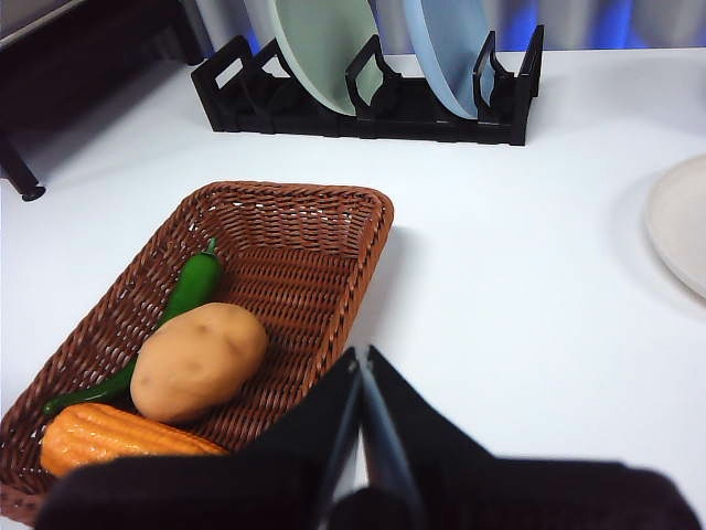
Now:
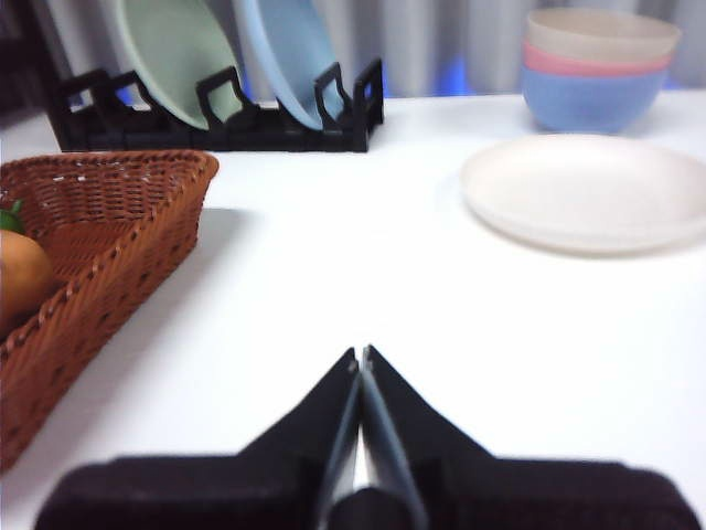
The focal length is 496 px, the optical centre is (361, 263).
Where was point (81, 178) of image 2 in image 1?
[258, 205]
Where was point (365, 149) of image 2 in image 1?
[523, 142]
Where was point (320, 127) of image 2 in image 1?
[475, 118]
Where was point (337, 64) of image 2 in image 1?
[491, 35]
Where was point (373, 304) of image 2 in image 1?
[557, 376]
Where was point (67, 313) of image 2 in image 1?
hidden
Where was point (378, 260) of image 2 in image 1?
[556, 314]
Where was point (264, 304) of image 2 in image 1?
[445, 362]
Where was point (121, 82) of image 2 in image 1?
[263, 56]
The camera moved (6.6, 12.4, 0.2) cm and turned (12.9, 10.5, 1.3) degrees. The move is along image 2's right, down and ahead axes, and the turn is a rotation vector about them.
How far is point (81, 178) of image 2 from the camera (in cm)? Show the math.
In image 1: (258, 205)
Lens distortion: small
Without the rotation = (258, 205) rotated by (-12.9, -10.5, -1.3) degrees = (158, 321)
Parallax in y = 321 - 178 = 143 px
Pixels from centre = 321 - 263 = 58 px
Depth = (focal length × move down - pixels from centre × move ahead) / parallax = (496 × 12.4 - 58 × 0.2) / 143 = (6150.4 - 11.6) / 143 = 6138.8 / 143 = 42.9 cm
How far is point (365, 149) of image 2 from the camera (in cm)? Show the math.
In image 1: (523, 142)
Lens distortion: small
Without the rotation = (523, 142) rotated by (-12.9, -10.5, -1.3) degrees = (422, 256)
Parallax in y = 256 - 149 = 107 px
Pixels from centre = 256 - 263 = -7 px
Depth = (focal length × move down - pixels from centre × move ahead) / parallax = (496 × 12.4 - (-7) × 0.2) / 107 = (6150.4 - (-1.4)) / 107 = 6151.8 / 107 = 57.5 cm
